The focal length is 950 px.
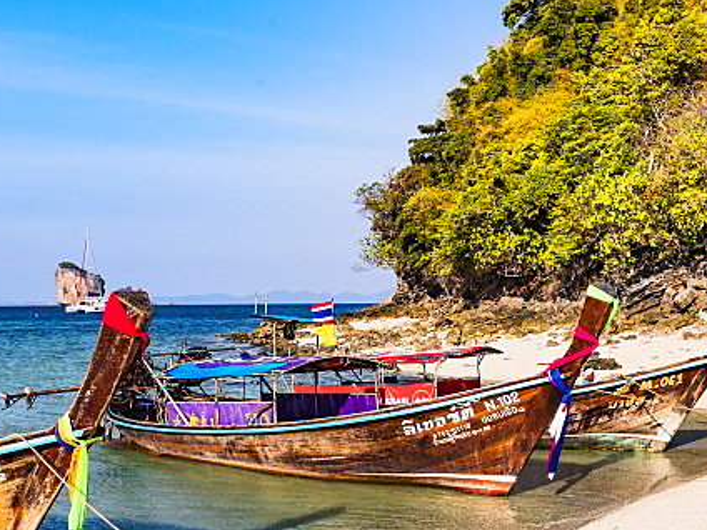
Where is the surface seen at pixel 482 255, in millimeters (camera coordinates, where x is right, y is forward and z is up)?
(6887, 50867, 434)

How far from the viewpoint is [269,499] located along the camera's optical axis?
17342 mm

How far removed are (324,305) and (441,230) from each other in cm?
2813

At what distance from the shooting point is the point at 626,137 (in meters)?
44.0

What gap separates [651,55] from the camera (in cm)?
4611

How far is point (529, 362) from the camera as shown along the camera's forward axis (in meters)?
31.7

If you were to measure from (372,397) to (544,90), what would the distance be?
1629 inches

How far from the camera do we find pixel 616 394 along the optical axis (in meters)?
19.6

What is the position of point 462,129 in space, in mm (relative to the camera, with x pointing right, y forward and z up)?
(7099, 62547, 8790)

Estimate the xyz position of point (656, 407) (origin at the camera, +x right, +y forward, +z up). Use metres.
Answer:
(6.26, 19.62, -2.97)

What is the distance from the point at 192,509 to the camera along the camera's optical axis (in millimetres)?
16710

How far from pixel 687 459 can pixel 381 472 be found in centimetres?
603

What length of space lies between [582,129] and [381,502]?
33636 millimetres

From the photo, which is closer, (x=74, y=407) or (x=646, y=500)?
(x=74, y=407)

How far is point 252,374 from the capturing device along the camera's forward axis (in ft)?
65.6

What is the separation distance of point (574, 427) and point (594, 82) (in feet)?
103

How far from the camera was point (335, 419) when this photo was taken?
1803 cm

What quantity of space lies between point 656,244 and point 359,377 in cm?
2144

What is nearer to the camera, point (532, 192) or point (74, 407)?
point (74, 407)

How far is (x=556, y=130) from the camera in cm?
4817

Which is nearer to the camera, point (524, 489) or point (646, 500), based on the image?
point (646, 500)

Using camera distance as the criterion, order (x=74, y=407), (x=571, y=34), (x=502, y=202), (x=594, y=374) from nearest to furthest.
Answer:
(x=74, y=407)
(x=594, y=374)
(x=502, y=202)
(x=571, y=34)

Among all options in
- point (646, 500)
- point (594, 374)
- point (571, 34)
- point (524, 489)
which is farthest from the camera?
point (571, 34)
